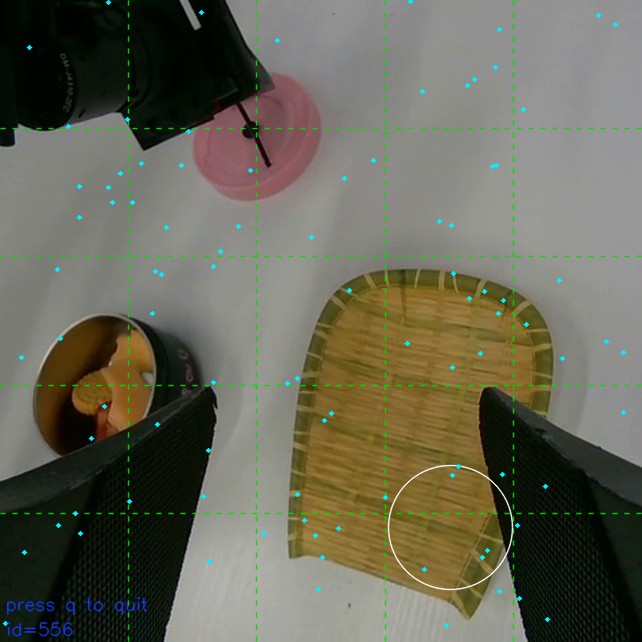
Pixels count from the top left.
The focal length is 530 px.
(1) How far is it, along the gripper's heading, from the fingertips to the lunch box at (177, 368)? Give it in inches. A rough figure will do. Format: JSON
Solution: {"estimate_in": 6}
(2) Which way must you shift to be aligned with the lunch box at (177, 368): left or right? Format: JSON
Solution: {"estimate": "left"}
